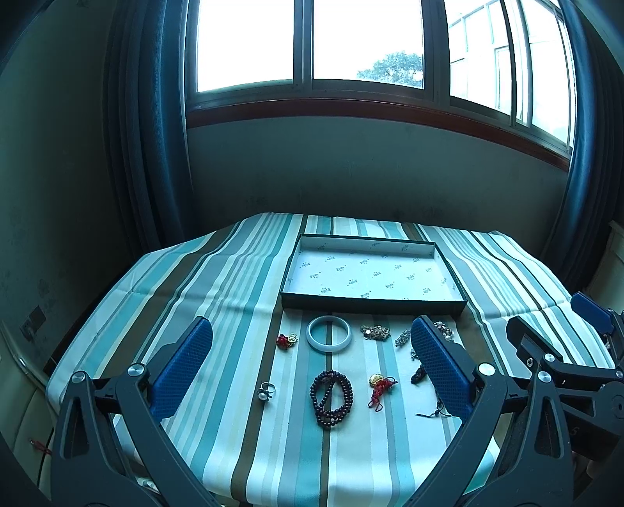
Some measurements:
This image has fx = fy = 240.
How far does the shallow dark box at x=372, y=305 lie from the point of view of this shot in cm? 37.8 cm
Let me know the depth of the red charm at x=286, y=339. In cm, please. 33.1 cm
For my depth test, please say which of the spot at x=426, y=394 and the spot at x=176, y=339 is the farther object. the spot at x=176, y=339
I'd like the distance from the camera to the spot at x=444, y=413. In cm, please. 22.4 cm
